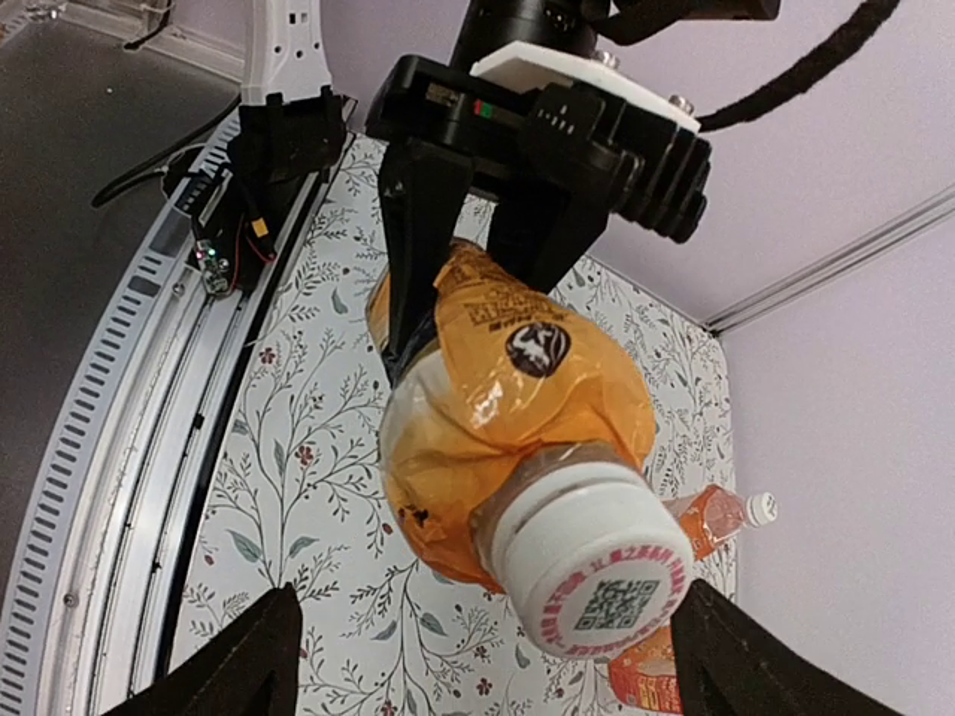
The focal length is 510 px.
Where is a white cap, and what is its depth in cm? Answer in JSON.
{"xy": [591, 558], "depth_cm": 6.4}
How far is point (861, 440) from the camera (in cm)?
57.6
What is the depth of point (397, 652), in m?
0.380
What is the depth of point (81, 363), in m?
0.324
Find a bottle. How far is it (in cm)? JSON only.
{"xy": [518, 428], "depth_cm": 8.2}
